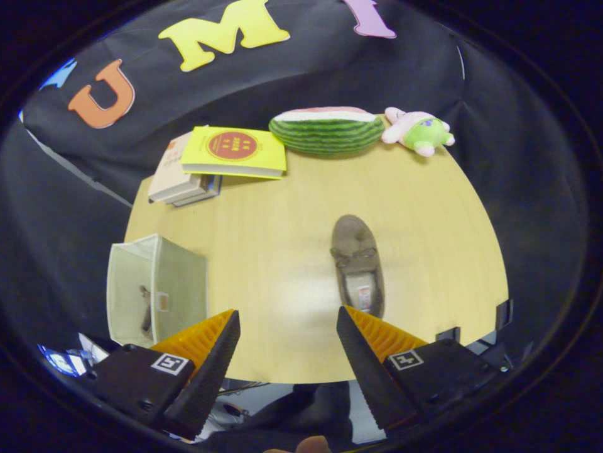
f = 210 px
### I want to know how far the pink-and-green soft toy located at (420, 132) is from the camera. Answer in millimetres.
The depth is 417 mm.

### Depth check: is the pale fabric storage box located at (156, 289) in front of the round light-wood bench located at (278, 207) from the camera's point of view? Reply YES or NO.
YES

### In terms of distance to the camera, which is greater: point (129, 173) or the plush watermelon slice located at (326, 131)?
That would be point (129, 173).

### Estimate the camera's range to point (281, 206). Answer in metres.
Its depth is about 0.494 m.

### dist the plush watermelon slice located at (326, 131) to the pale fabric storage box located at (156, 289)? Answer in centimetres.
Close to 51.3 cm.

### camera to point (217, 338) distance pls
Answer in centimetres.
9.6 cm or so.

